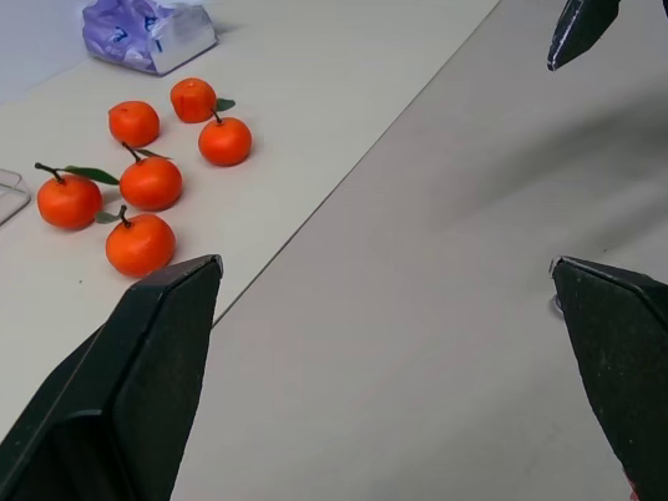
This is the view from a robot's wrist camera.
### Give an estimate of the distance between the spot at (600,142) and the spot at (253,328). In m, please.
Estimated: 0.273 m.

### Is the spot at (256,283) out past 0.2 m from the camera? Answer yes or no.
yes

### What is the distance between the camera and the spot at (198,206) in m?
About 0.354 m from the camera.

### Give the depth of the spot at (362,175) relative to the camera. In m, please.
Somewhere near 0.357 m.

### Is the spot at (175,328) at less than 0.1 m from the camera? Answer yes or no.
yes

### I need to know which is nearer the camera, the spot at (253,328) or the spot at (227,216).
The spot at (253,328) is in front.

